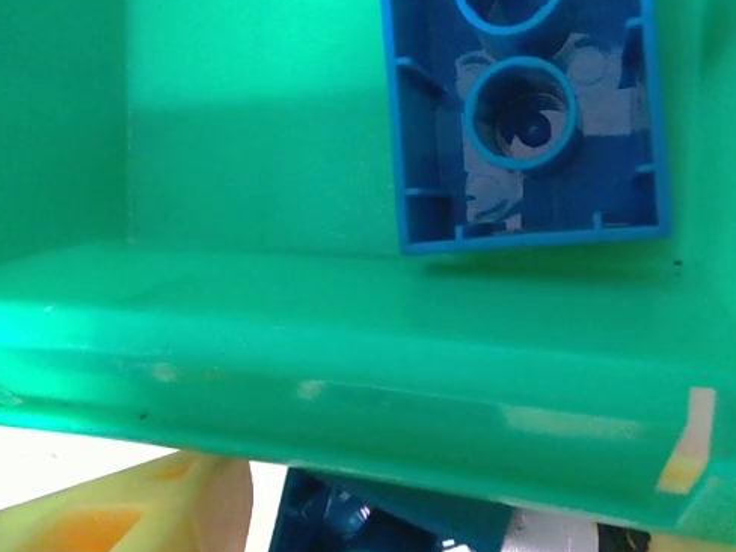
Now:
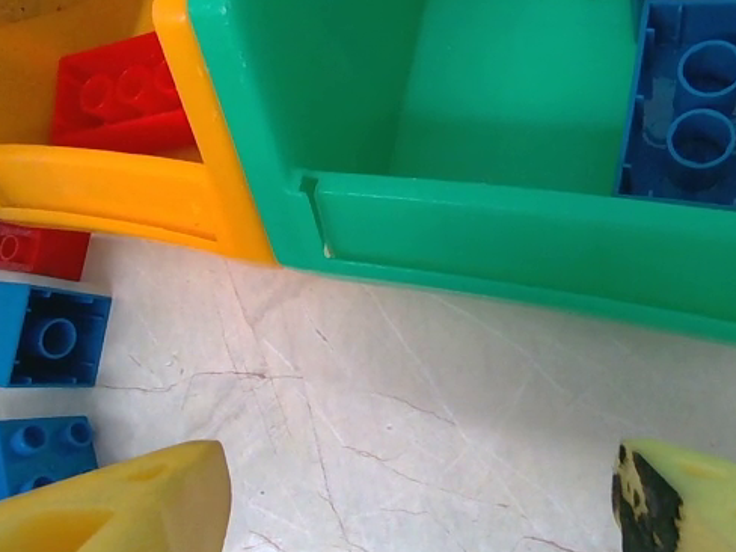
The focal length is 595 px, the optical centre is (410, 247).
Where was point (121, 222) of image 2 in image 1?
out of view
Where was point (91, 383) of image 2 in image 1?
out of view
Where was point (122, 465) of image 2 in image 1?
on the gripper
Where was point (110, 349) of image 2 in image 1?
out of view
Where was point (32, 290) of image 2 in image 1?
out of view
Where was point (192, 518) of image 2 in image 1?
on the gripper
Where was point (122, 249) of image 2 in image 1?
out of view
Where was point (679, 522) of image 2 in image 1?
on the gripper
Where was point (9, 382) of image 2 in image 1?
out of view
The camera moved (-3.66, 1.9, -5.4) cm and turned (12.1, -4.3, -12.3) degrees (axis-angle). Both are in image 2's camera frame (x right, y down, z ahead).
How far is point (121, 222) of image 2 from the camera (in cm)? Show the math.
Same point in image 1: out of view, so can't triangulate
Depth ≈ 16.5 cm
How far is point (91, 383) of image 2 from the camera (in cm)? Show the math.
Same point in image 1: out of view, so can't triangulate
Depth ≈ 20.3 cm
